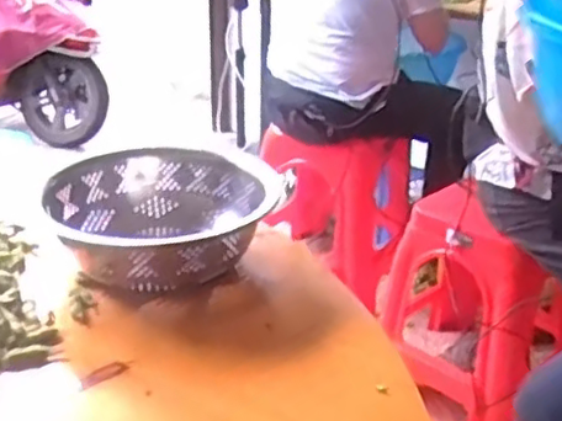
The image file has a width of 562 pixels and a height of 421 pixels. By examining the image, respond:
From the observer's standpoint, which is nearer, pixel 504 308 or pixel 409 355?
pixel 504 308

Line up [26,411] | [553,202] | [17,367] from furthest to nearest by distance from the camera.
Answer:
[553,202], [17,367], [26,411]

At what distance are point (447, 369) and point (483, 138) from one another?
0.52 m

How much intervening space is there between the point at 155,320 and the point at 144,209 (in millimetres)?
215

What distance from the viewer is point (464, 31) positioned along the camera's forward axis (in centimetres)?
234.7

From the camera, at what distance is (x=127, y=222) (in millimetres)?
869

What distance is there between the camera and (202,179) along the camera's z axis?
868 mm

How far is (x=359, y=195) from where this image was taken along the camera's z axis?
205.1cm

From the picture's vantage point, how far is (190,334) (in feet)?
2.20

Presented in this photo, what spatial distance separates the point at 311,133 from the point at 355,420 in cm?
138.8

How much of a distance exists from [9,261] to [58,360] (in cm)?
16.4

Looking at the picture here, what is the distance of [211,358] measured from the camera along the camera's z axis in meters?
0.64

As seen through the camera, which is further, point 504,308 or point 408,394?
point 504,308

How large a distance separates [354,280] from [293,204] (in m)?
0.51

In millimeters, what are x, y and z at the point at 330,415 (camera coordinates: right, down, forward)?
(37, 154, 576)

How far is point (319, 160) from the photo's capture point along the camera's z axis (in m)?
2.03

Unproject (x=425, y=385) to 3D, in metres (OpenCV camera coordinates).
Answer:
(0.318, 0.386, 1.695)

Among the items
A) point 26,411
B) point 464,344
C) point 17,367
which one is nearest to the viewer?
point 26,411

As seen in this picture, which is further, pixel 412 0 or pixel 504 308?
pixel 412 0

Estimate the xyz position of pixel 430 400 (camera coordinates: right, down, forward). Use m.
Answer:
(0.331, 0.421, 1.708)

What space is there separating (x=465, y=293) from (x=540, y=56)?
840mm

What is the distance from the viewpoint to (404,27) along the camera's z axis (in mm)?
1928

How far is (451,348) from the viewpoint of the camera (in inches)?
76.22
